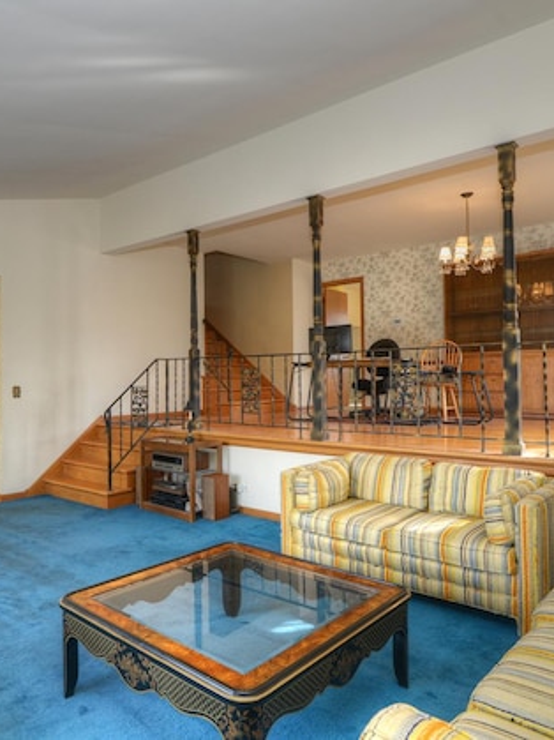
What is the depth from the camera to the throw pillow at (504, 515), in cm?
295.7
